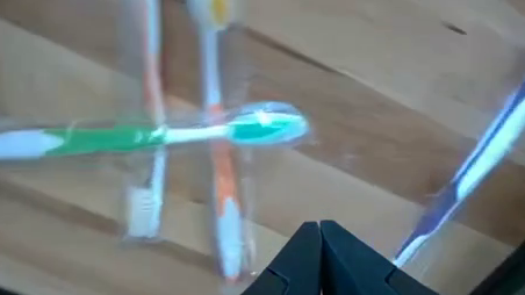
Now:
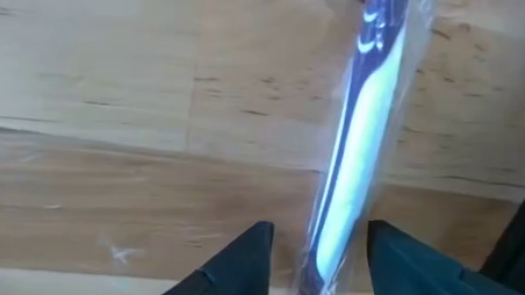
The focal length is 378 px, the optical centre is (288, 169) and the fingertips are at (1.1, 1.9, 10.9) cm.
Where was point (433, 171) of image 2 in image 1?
out of view
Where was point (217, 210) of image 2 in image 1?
[411, 146]
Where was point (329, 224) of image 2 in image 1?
[468, 169]
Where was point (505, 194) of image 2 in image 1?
out of view
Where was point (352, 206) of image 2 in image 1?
[485, 168]
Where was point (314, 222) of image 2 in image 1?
[460, 168]
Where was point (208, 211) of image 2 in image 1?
[406, 145]
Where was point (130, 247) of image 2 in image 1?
[355, 154]
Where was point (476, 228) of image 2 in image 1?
out of view
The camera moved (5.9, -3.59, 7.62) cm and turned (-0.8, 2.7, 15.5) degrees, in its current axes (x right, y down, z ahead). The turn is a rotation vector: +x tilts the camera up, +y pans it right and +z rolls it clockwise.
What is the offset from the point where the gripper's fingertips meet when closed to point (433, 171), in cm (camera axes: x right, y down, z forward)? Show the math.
In image 1: out of view, so can't triangulate
Depth ~ 9.3 cm
Right of the camera = (x - centre x) * depth / focal length = (433 - 288) * 9.3 / 378 = 3.6 cm
Down from the camera = (y - centre y) * depth / focal length = (171 - 169) * 9.3 / 378 = 0.0 cm
Offset = (right, down, depth) - fingertips = (3.6, 0.0, 9.3) - (1.1, 1.9, 10.9) = (2.5, -1.9, -1.6) cm
Would the fingertips close on that exact spot? no
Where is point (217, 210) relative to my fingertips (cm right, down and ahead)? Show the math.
In image 1: (411, 146)
Lens distortion: small
Corrected for the turn = (411, 146) rotated by (0.8, -2.7, -15.5) degrees = (381, 112)
Parallax in x = 381 - 217 = 164 px
Pixels from centre = 381 - 288 = 93 px
Depth = (focal length * move right - pixels from centre * move ahead) / parallax = (378 * 5.9 - 93 * 7.62) / 164 = (2230.2 - 708.66) / 164 = 1521.54 / 164 = 9.3 cm
Right of the camera = (x - centre x) * depth / focal length = (217 - 288) * 9.3 / 378 = -1.7 cm
Down from the camera = (y - centre y) * depth / focal length = (210 - 169) * 9.3 / 378 = 1.0 cm
Offset = (right, down, depth) - fingertips = (-1.7, 1.0, 9.3) - (1.1, 1.9, 10.9) = (-2.8, -0.9, -1.6) cm
Would the fingertips close on that exact spot? maybe
